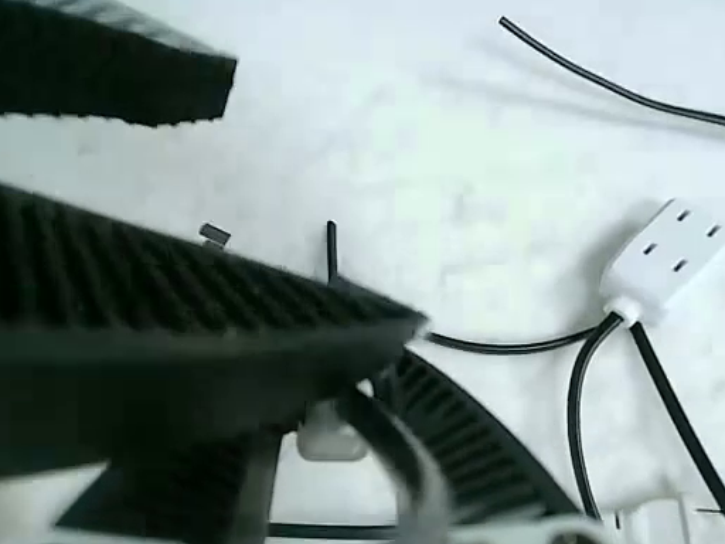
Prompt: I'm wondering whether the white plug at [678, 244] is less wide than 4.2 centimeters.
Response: Yes.

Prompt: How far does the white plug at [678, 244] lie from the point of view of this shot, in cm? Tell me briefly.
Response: The camera is separated from the white plug at [678, 244] by 23.6 centimeters.

